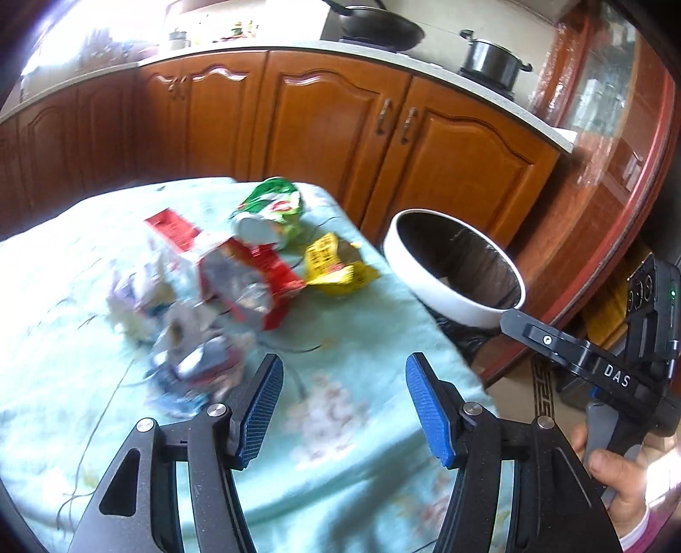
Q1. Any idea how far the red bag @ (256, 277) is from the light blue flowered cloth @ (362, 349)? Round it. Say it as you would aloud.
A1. Four inches.

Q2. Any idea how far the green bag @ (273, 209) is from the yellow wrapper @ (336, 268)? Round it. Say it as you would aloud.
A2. Five inches.

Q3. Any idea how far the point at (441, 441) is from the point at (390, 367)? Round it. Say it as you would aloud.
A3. Five inches.

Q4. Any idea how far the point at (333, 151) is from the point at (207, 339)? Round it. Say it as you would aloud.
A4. Twenty-eight inches.

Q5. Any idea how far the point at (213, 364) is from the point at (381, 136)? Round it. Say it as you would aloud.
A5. Twenty-eight inches.

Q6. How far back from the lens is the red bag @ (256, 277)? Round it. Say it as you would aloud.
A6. Seven inches.

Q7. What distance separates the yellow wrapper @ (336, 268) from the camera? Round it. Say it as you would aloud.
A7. Eight inches.

